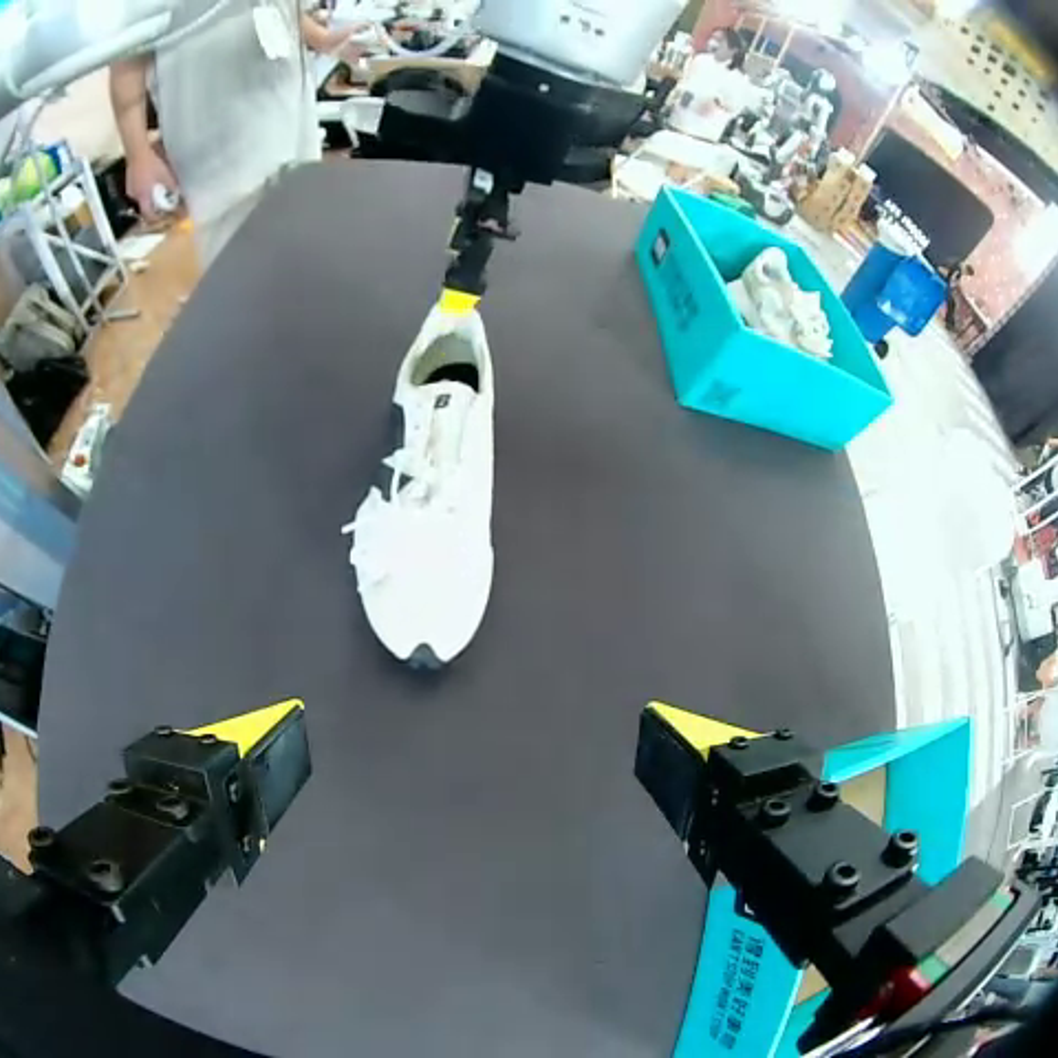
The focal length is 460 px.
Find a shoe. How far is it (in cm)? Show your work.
Position in the image: (424, 552)
Edges: (371, 487), (492, 487)
Apparent size = 492 - 371 = 121 px
True size: about 9.2 cm
Depth = focal length * true size / apparent size = 460 * 9.2 / 121 = 35.0 cm
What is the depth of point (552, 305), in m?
0.54
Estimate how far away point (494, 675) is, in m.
0.36
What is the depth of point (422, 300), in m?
0.51
